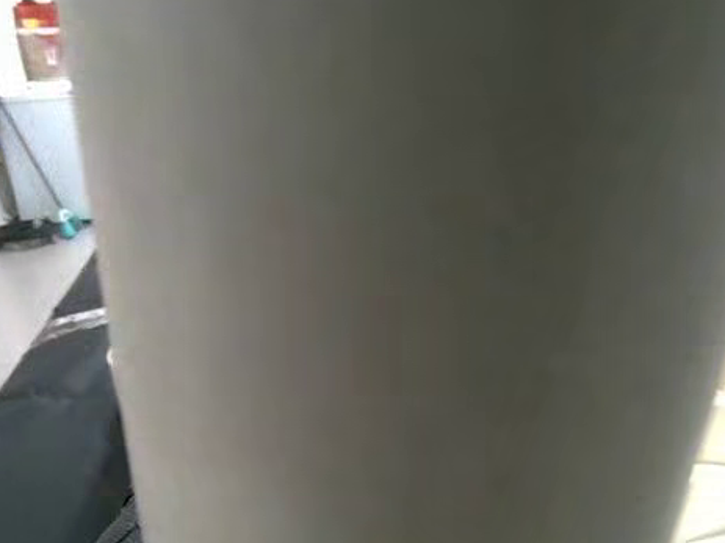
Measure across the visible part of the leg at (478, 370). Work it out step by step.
Actual size ≈ 4.8 cm
Edge pixels: (113, 370), (722, 370)
Size in the image = 722 - 113 = 609 px
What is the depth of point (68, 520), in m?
0.302
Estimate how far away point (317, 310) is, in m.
0.043
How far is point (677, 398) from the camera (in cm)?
4.7
